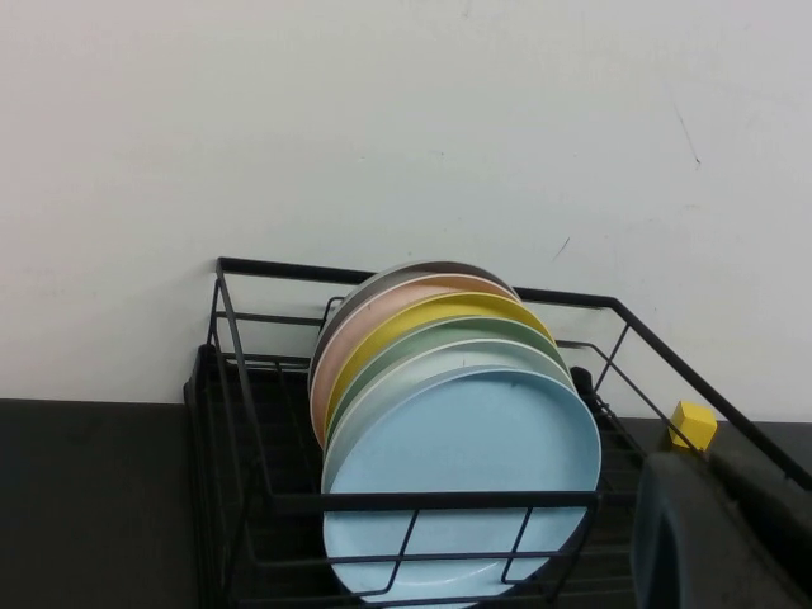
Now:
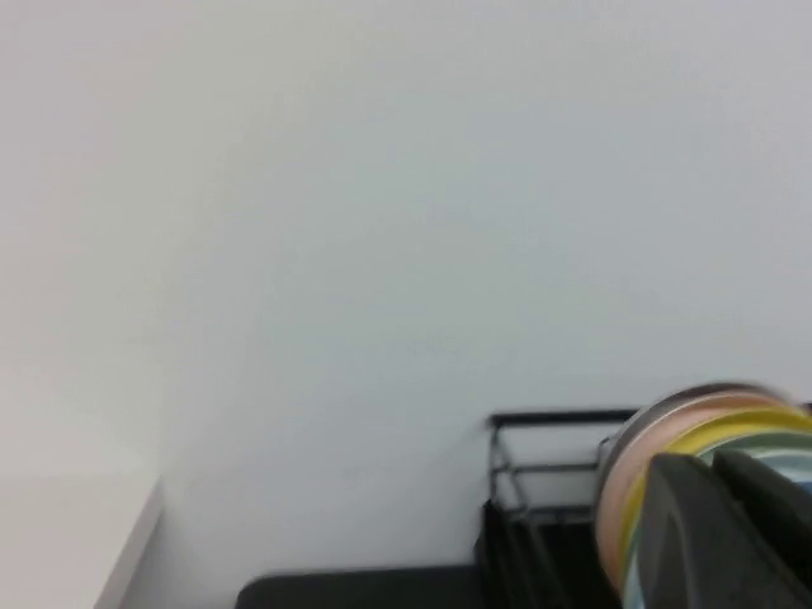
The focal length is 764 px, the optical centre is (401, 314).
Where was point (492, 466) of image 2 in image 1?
[214, 309]
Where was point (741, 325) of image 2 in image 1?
[483, 206]
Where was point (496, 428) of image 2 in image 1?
[222, 271]
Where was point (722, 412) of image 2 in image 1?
[452, 291]
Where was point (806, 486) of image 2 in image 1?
[509, 373]
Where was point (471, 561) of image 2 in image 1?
[179, 401]
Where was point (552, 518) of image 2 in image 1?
[268, 366]
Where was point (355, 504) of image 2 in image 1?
[50, 330]
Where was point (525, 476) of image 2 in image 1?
[246, 323]
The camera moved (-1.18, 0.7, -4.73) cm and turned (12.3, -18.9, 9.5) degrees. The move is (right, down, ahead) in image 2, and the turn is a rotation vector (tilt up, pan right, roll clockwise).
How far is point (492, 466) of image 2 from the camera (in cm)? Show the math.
In image 1: (214, 309)
Lens distortion: small
Without the rotation = (214, 309) rotated by (-12.3, 18.9, -9.5) degrees = (484, 484)
Parallax in y = 484 - 466 = 18 px
Pixels from centre = 484 - 314 = 170 px
Depth = (focal length × move down - pixels from centre × move ahead) / parallax = (764 × 0.7 - 170 × (-4.73)) / 18 = (534.8 - (-804.1)) / 18 = 1338.9 / 18 = 74.4 cm
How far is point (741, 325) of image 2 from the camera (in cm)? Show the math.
In image 1: (483, 206)
Lens distortion: small
Without the rotation = (483, 206) rotated by (-12.3, 18.9, -9.5) degrees = (748, 334)
Parallax in y = 334 - 325 = 9 px, too small to triangulate
Estimated depth ≈ 71.5 cm
